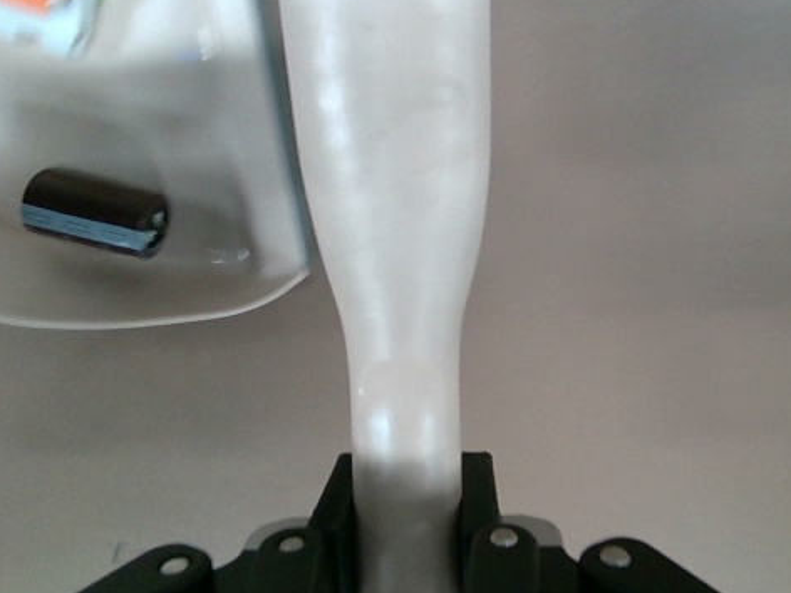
The black capacitor width?
Answer:
0.029 m
What's the 3D distance the black capacitor at column 93, row 213 to the brush at column 394, row 148?
Answer:
0.202 m
Which one's further back, the black capacitor or the brush?
Answer:
the black capacitor
